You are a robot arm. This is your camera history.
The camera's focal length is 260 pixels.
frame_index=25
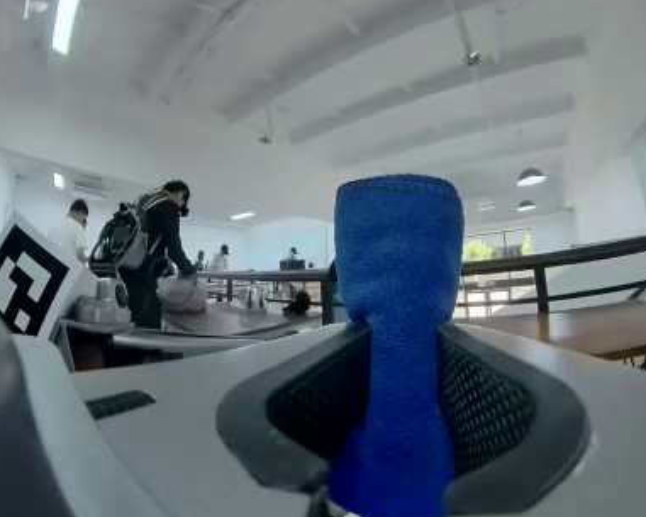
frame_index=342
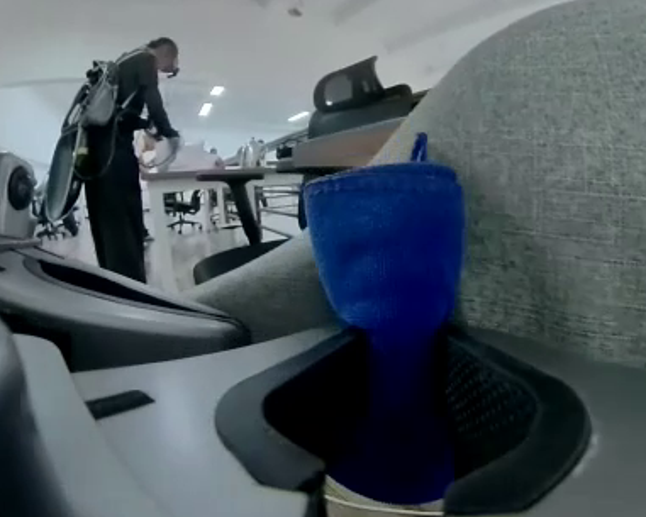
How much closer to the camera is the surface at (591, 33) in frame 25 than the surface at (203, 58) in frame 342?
2.81 metres
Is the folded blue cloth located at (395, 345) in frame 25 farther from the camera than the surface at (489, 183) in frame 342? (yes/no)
yes
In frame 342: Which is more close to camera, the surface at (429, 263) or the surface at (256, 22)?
the surface at (429, 263)
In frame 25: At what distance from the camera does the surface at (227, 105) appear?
3.74 metres
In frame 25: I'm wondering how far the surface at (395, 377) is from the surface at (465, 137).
5.45 metres
